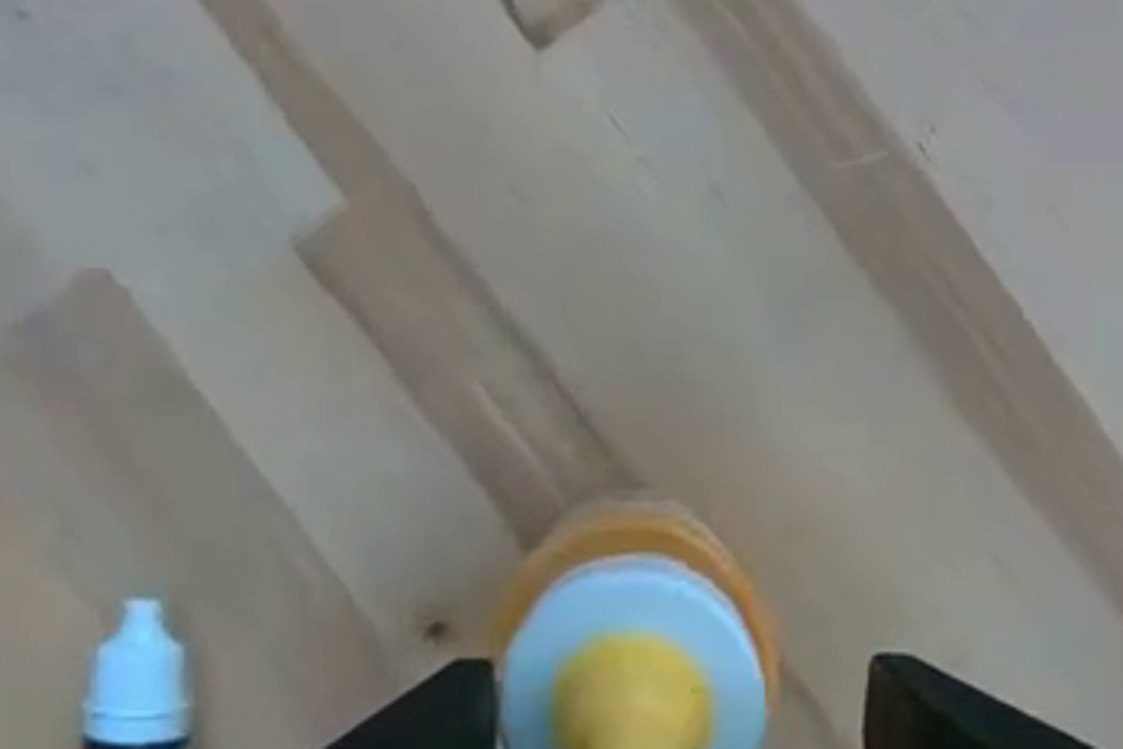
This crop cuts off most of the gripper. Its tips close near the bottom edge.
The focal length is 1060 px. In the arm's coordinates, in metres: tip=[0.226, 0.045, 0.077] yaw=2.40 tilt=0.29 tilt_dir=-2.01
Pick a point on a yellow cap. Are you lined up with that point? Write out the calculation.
Yellow cap: pixel (634, 689)
Going straight down, the gripper lands at: (707, 716)
Error right in the picture ≈ -0.007 m
Error up in the picture ≈ 0.006 m
Picture right, in the arm's axes = (cos(yaw), sin(yaw)) = (cos(2.40), sin(2.40)) = (-0.737, 0.675)
Picture up, in the arm's axes = (-sin(yaw), cos(yaw)) = (-0.675, -0.737)
Move = error right × picture right + error up × picture up = -0.007 × (-0.737, 0.675) + 0.006 × (-0.675, -0.737) = (0.001, -0.009) m
Target = tip + move = (0.226, 0.045) + (0.001, -0.009) = (0.227, 0.036) m
Length of the move = √(0.001² + (-0.009)²) = 0.009 m
Lined up (within 0.02 m)? 0.009 < 0.02, so yes
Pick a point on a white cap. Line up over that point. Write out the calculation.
White cap: pixel (140, 663)
Going straight down, the gripper lands at: (707, 716)
Error right in the picture ≈ -0.101 m
Error up in the picture ≈ -0.011 m (measured parallel to the ground, though from here the point appears above the landing spot)
Picture right, in the arm's axes = (cos(yaw), sin(yaw)) = (cos(2.40), sin(2.40)) = (-0.737, 0.675)
Picture up, in the arm's axes = (-sin(yaw), cos(yaw)) = (-0.675, -0.737)
Move = error right × picture right + error up × picture up = -0.101 × (-0.737, 0.675) + (-0.011) × (-0.675, -0.737) = (0.082, -0.060) m
Target = tip + move = (0.226, 0.045) + (0.082, -0.060) = (0.308, -0.015) m
Length of the move = √(0.082² + (-0.060)²) = 0.102 m
Already lined up (within 0.02 m)? 0.102 ≥ 0.02, so no
